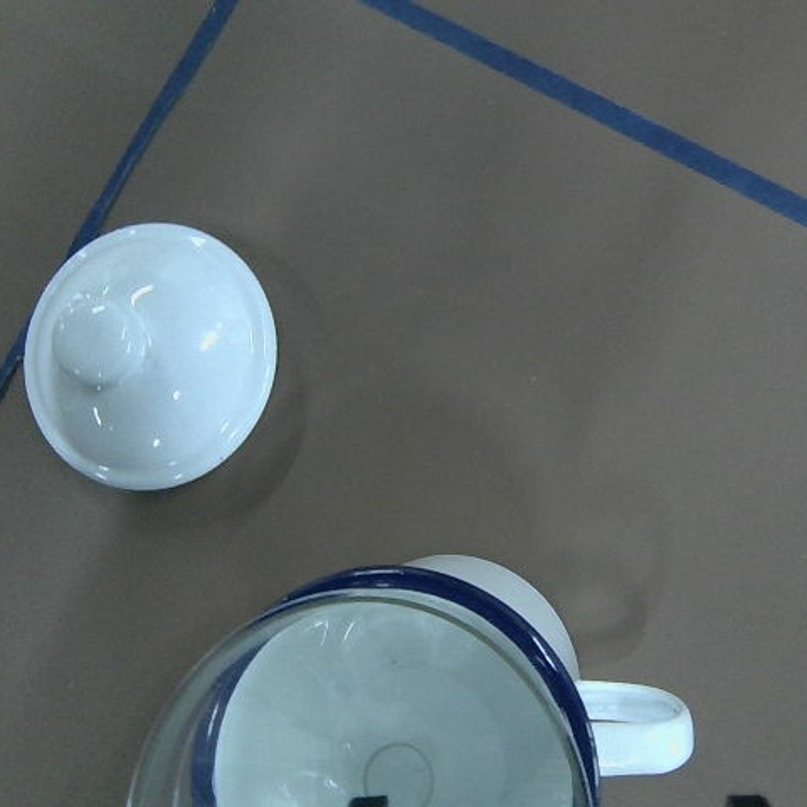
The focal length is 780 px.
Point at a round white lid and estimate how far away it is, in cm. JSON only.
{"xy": [152, 337], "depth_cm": 29.6}
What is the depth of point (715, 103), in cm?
31.0
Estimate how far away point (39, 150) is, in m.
0.347
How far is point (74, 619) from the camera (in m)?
0.325
